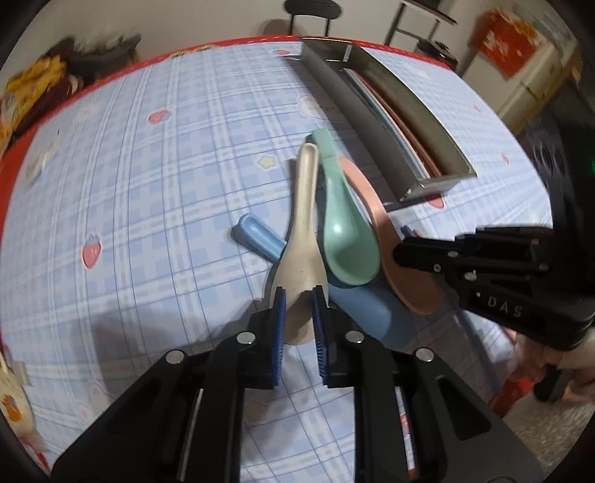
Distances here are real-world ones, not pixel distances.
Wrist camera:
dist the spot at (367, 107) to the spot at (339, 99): 0.059 meters
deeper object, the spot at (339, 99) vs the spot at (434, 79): The spot at (434, 79)
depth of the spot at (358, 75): 0.270 meters
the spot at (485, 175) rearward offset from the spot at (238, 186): 0.068 meters
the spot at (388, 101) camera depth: 0.252 meters
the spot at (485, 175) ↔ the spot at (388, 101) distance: 0.181 meters
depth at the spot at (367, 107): 0.181 meters
